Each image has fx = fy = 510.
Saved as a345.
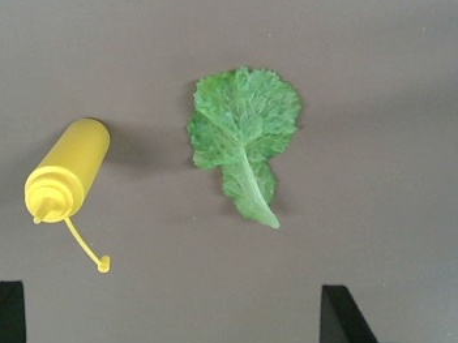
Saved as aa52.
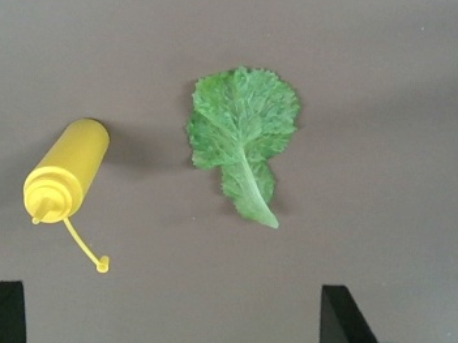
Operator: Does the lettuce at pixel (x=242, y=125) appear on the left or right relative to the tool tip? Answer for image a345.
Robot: Right.
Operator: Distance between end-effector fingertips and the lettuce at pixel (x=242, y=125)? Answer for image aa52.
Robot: About 0.355 meters.
